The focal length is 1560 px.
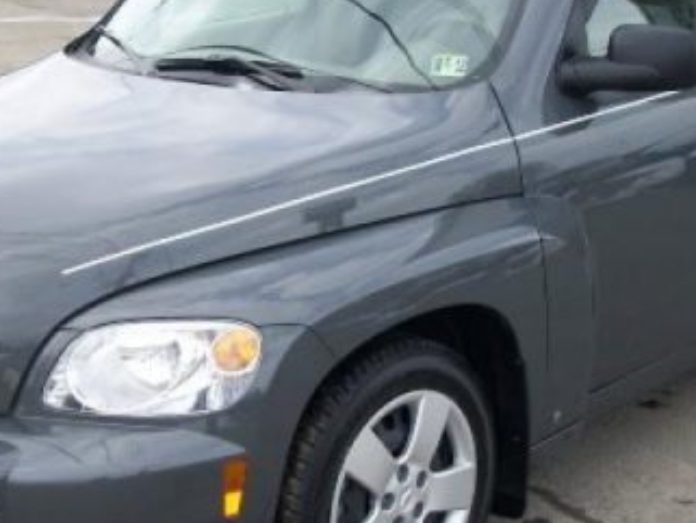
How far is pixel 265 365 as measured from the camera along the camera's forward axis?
324cm

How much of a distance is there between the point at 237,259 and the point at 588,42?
1.31 meters

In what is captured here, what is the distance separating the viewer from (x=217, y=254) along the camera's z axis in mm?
3359

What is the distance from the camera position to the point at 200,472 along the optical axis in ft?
10.3

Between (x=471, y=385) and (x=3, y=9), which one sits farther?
(x=3, y=9)

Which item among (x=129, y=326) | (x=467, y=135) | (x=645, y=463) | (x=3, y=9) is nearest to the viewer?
(x=129, y=326)

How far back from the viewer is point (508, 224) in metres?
3.81

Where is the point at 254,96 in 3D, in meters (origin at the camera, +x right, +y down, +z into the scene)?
(-0.24, -0.42, 4.02)

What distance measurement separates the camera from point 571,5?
4.14 meters

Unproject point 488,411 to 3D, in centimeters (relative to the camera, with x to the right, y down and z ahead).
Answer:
(35, 37, 389)

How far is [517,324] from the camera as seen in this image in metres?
3.80

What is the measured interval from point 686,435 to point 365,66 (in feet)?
5.62

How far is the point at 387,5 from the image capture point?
4245 millimetres

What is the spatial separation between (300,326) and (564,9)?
1.32 metres

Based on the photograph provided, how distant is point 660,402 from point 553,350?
4.71 feet

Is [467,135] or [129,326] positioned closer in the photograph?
[129,326]

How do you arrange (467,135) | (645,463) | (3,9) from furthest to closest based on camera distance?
1. (3,9)
2. (645,463)
3. (467,135)

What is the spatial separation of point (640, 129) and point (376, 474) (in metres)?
1.28

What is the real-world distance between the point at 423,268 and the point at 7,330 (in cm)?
95

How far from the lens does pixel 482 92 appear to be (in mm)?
3930

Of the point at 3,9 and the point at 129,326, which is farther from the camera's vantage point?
the point at 3,9

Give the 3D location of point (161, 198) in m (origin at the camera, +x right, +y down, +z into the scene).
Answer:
(-0.41, -0.14, 3.46)

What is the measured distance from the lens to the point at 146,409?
3.19 m
